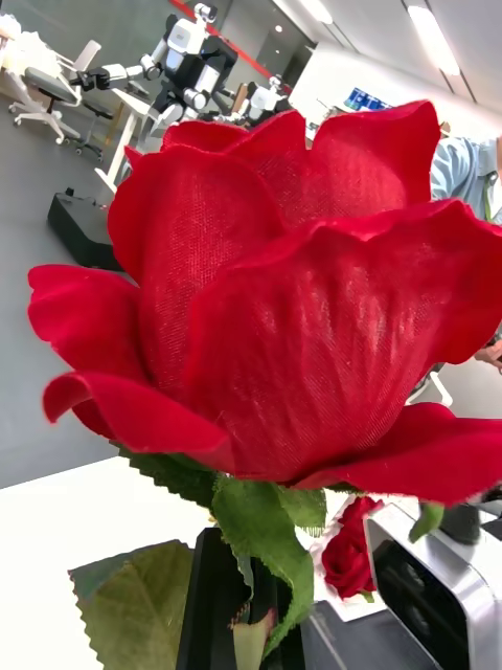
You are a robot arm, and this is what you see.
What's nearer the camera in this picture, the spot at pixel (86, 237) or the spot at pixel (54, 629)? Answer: the spot at pixel (54, 629)
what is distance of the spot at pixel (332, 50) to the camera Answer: 5.49 meters
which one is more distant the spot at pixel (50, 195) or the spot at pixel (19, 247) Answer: the spot at pixel (50, 195)
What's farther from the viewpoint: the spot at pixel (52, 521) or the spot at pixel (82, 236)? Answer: the spot at pixel (82, 236)
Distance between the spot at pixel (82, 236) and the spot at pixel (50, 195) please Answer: 0.97 meters
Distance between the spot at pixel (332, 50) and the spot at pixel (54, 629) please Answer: 6.70 meters
